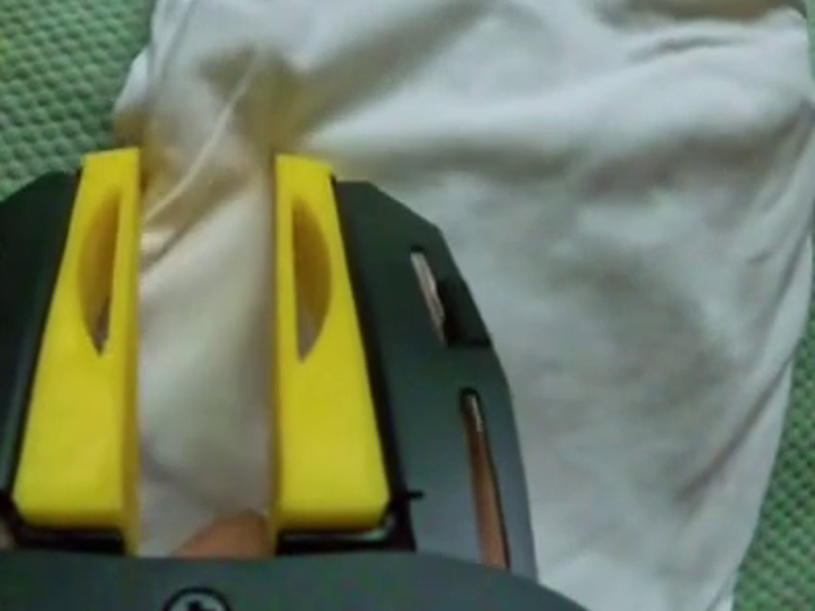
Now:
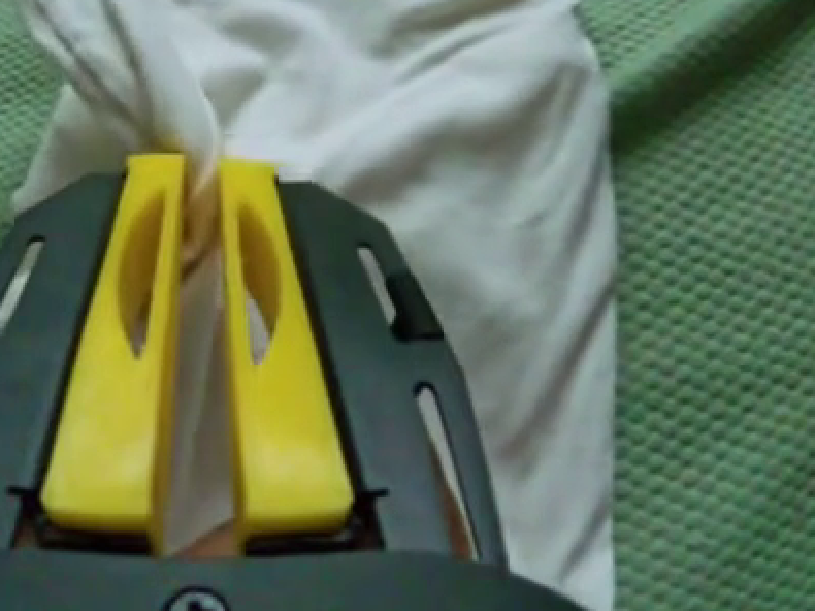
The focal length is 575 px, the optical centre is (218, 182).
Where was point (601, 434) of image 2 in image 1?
[761, 488]
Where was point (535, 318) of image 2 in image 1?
[740, 362]
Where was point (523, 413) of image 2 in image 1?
[707, 459]
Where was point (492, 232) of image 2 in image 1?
[720, 259]
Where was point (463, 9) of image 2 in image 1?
[700, 5]
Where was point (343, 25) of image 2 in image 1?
out of view
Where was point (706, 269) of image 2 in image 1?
out of view
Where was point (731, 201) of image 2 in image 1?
out of view
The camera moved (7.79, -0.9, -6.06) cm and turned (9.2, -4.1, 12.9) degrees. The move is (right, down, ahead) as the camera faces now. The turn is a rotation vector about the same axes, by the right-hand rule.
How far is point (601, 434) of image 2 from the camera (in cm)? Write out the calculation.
Match in image 1: (761, 488)
Lens distortion: too large to triangulate
Depth ≈ 15.4 cm
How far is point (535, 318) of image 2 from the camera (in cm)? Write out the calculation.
Match in image 1: (740, 362)
Lens distortion: too large to triangulate
Depth ≈ 17.2 cm
